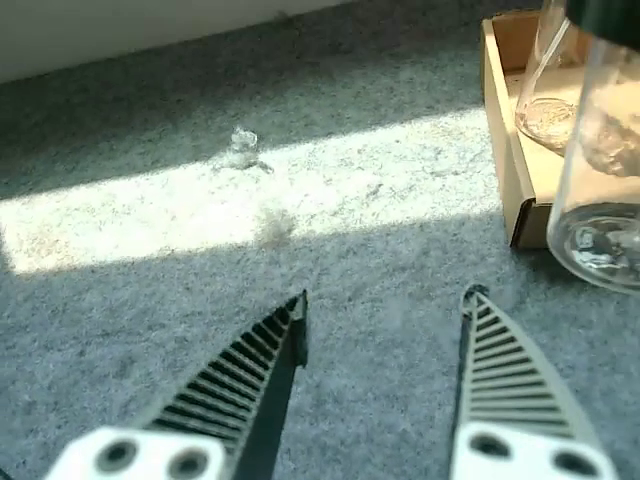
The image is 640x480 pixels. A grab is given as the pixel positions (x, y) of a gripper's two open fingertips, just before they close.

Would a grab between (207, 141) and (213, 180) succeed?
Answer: No

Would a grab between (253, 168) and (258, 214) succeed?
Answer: No

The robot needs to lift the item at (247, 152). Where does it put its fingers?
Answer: [[219, 144], [279, 155]]

